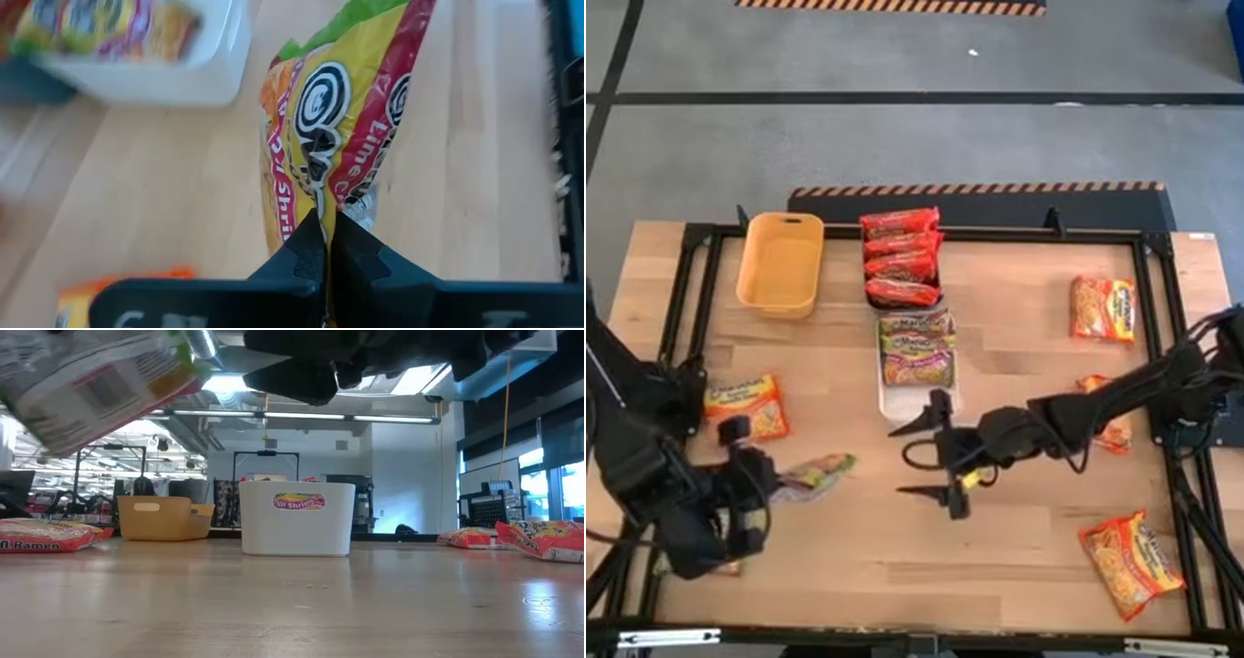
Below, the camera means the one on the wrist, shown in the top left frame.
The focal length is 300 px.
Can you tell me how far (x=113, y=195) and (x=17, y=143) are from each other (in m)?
0.150

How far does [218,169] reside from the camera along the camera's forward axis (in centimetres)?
30.7

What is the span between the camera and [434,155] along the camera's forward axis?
11.45 inches

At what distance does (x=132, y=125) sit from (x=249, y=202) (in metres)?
0.170

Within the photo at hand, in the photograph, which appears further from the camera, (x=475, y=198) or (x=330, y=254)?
(x=475, y=198)

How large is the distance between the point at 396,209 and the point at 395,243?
0.031 meters

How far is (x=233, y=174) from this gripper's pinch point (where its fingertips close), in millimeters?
208

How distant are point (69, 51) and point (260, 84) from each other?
18.5 cm

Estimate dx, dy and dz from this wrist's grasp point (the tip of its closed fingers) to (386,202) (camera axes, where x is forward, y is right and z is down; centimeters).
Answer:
(16.9, 7.7, 1.4)

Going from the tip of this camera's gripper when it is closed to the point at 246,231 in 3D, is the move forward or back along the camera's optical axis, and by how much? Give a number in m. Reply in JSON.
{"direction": "forward", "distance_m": 0.172}

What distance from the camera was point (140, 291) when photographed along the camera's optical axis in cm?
3.5

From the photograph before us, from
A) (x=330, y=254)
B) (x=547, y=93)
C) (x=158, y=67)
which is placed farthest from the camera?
(x=547, y=93)

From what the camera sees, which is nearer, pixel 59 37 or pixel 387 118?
pixel 387 118

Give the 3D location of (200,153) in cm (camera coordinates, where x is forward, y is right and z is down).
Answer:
(31.6, -10.1, -1.6)

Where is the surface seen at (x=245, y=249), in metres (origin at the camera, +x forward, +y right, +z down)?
(0.276, -0.046, 0.077)

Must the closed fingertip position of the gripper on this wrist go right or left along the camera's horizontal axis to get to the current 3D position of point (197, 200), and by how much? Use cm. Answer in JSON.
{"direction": "left", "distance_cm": 10.8}

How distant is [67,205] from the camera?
12.15 inches

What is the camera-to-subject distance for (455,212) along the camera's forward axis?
0.270 meters

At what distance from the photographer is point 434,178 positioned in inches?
11.12

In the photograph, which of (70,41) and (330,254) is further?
(70,41)

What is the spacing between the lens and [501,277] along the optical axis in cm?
24.8

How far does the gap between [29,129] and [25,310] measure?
0.672ft

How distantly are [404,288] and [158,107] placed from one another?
35.5 cm

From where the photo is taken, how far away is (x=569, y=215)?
25.7cm

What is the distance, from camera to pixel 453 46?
33.3 centimetres

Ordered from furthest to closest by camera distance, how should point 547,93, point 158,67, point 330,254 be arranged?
1. point 547,93
2. point 158,67
3. point 330,254

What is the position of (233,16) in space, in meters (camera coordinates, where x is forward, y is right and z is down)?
(0.287, -0.060, -0.148)
